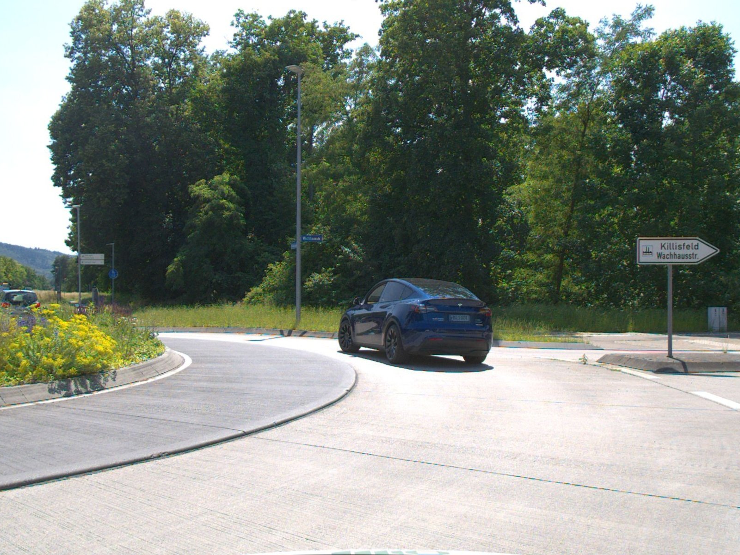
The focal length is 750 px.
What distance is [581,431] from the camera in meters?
8.03

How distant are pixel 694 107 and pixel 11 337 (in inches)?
1173

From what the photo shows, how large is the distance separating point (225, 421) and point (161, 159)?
185 ft

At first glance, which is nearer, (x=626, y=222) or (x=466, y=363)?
(x=466, y=363)

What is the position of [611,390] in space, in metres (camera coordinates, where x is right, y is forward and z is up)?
(3.55, 11.08, -1.58)

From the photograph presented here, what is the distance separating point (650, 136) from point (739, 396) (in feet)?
74.1

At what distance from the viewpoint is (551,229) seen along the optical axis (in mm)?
38276

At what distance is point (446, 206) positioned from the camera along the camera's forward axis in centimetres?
3309

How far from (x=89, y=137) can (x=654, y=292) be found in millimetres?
39508

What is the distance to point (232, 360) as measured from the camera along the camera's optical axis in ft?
44.2

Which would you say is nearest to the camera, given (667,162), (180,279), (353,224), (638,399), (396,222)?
(638,399)

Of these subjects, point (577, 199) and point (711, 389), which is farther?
point (577, 199)

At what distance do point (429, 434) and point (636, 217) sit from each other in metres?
30.2

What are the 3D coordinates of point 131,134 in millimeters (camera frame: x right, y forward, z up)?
(-16724, 51904, 9558)

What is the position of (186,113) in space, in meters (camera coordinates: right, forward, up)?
(-14.76, 59.54, 12.59)

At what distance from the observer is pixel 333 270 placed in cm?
3785

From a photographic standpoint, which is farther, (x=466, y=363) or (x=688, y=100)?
(x=688, y=100)

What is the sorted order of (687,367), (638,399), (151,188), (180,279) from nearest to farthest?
1. (638,399)
2. (687,367)
3. (180,279)
4. (151,188)

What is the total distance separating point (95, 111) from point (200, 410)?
4921 cm

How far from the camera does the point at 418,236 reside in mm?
34839

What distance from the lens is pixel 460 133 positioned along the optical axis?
108 ft

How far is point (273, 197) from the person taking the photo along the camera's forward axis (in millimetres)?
55640

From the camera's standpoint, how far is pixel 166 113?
175ft
